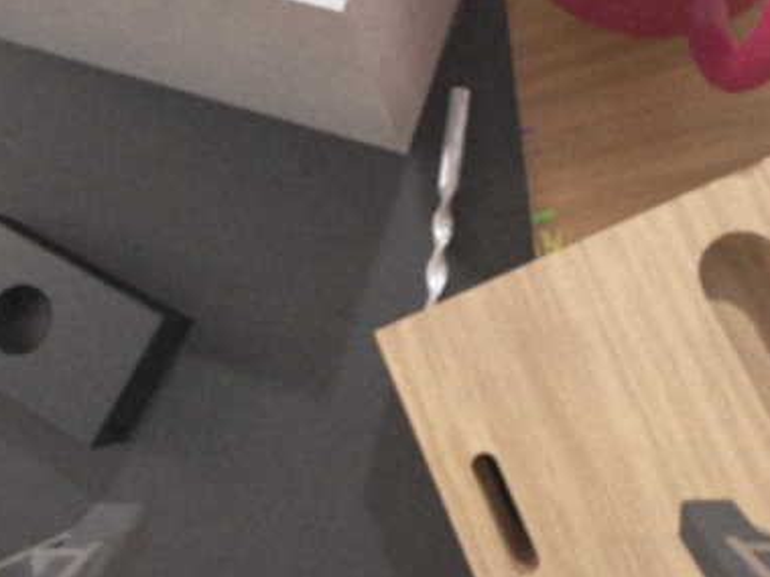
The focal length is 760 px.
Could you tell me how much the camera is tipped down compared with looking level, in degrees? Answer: 79
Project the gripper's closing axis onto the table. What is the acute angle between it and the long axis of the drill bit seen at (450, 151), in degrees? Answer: 82
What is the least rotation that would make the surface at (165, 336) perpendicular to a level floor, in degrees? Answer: 1
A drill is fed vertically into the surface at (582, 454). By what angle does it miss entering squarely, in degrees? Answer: 0
